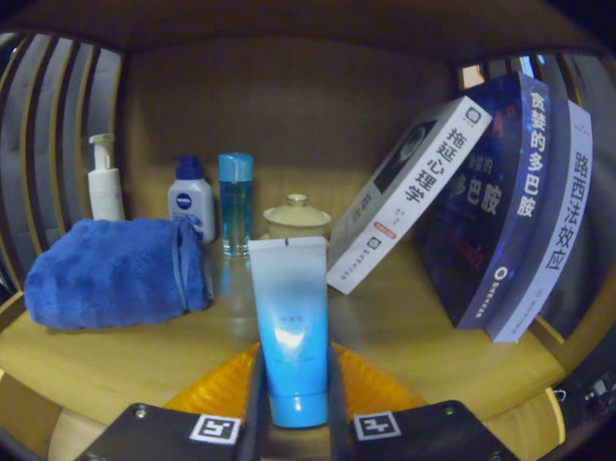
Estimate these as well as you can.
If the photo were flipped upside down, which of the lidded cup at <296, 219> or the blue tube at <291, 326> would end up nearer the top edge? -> The blue tube
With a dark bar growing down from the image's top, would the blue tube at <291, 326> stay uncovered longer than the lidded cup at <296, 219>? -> Yes
